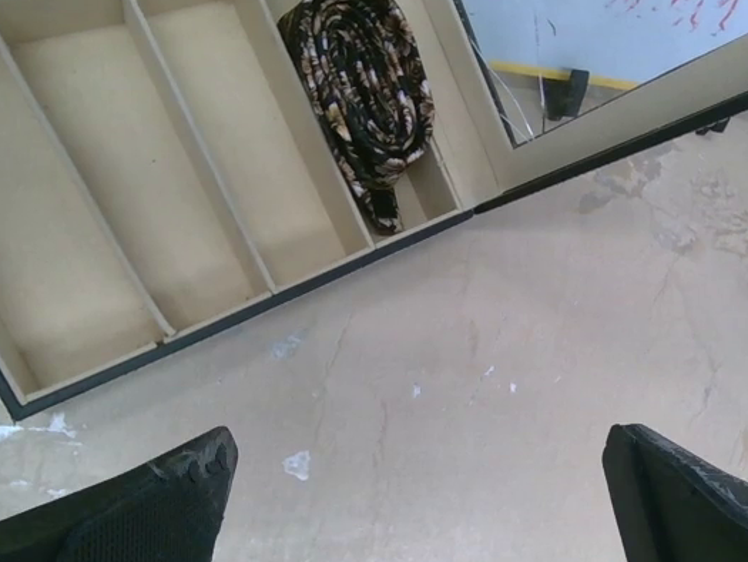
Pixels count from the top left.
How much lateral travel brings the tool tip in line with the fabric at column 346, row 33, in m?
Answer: 0.052 m left
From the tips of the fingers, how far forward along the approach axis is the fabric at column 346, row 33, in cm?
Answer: ~24.3 cm
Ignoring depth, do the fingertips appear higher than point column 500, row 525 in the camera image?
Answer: yes
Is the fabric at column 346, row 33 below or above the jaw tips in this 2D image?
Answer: above
